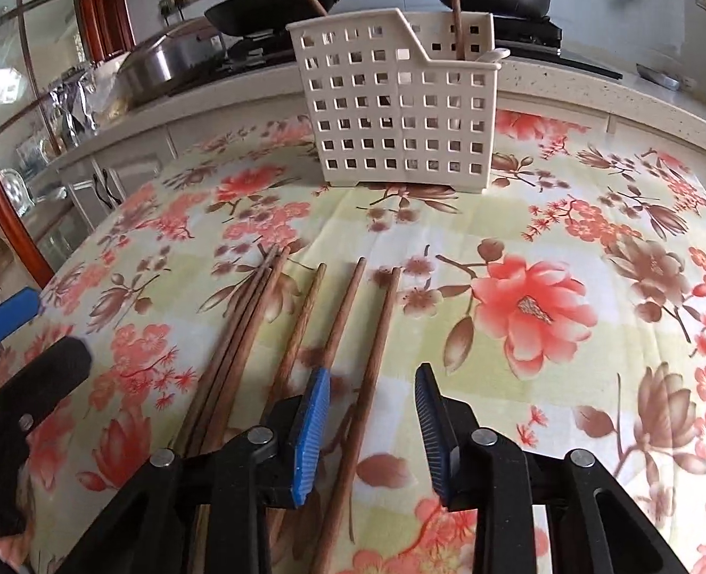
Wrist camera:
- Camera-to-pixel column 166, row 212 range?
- 32 centimeters
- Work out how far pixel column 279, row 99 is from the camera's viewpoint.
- 41 centimeters
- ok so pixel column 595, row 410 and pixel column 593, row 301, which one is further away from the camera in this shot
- pixel column 593, row 301
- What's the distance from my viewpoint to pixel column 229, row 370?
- 16 centimeters
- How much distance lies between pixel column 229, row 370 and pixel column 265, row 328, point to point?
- 3 centimeters
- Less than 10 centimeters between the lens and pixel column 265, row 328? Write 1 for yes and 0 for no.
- 0
